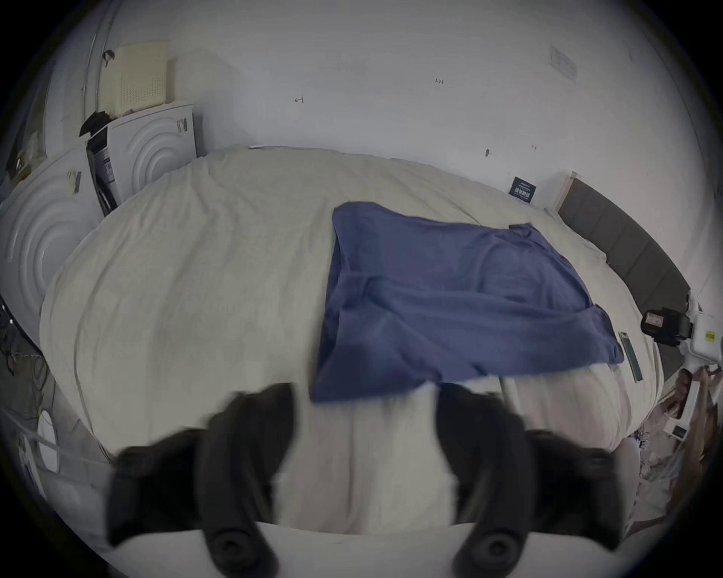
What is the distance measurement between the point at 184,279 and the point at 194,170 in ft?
2.11

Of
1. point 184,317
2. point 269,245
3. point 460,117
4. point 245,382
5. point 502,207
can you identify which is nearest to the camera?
point 245,382

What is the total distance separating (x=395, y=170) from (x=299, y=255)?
606 millimetres

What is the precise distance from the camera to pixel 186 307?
0.20 m

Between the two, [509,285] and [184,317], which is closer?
[184,317]

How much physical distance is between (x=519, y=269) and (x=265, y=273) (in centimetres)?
44.3

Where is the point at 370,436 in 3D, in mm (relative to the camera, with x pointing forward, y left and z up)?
(154, -7, -124)

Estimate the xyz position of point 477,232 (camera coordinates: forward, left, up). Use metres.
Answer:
(0.399, -0.243, 0.120)

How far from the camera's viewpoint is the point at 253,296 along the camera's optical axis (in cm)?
23.2

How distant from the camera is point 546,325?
0.25 m

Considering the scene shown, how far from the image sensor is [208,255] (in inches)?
10.51

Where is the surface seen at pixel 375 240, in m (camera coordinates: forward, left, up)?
(0.325, -0.021, 0.076)

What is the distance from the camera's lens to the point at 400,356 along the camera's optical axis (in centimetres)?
20.3

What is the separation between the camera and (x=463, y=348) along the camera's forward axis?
21.9 cm

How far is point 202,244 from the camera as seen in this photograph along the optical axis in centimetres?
28.3

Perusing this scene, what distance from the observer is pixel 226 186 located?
1.439ft

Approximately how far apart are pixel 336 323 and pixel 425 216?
1.088ft

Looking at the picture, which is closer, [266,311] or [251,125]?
[266,311]

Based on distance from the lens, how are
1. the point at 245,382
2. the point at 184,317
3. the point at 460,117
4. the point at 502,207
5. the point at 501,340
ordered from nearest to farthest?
1. the point at 245,382
2. the point at 184,317
3. the point at 501,340
4. the point at 502,207
5. the point at 460,117

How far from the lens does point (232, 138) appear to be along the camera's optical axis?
873 mm

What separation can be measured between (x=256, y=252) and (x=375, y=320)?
197mm

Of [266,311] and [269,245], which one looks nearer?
[266,311]
